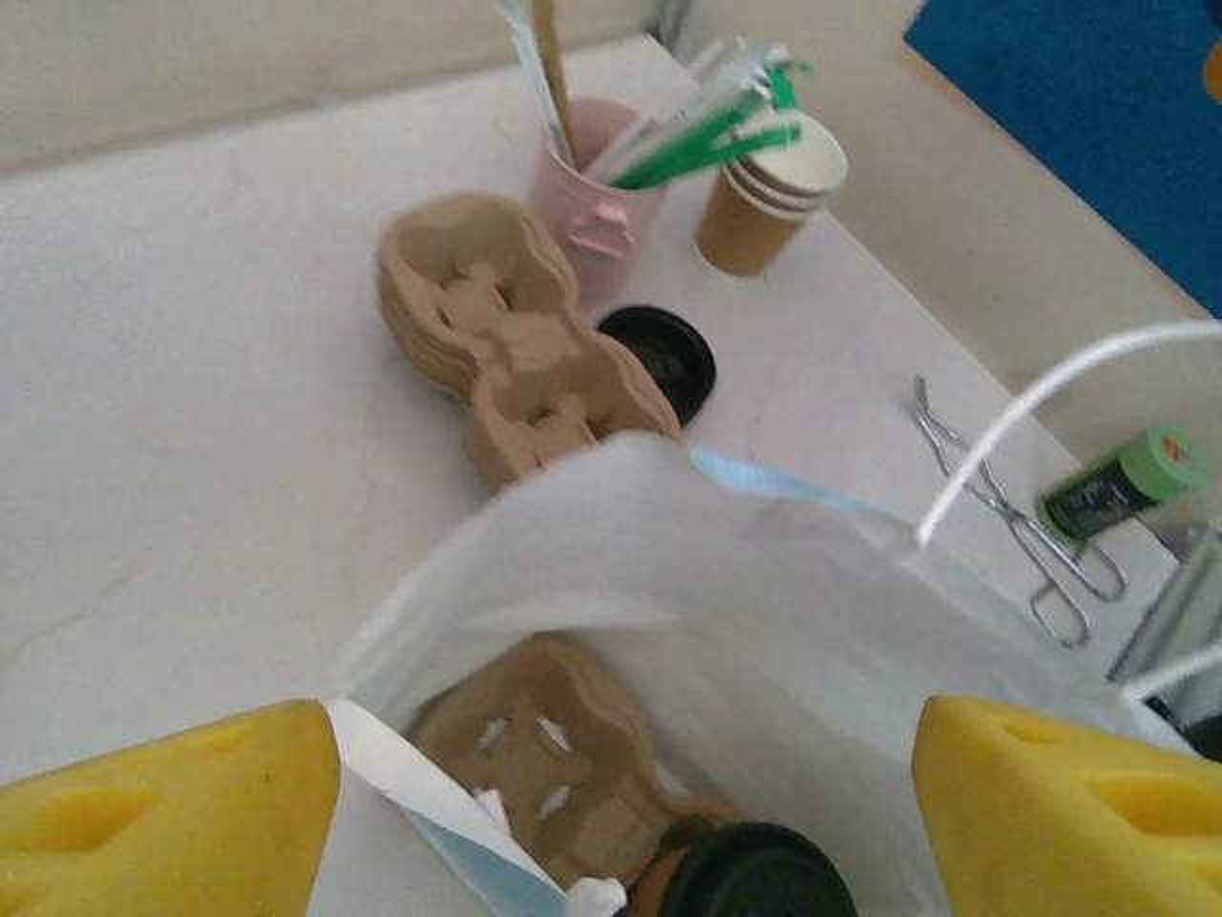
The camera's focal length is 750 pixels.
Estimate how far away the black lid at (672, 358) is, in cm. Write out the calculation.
Physical size ≈ 8.2 cm
Endpoints: (628, 308), (707, 397)
Size in the image = √((707 - 628)² + (397 - 308)²) = 119 px
Distance = focal length · physical size / size in the image = 750 · 8.2 / 119 = 51.7 cm
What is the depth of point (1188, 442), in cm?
52.4
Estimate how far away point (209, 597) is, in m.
0.39
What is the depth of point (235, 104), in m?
0.58
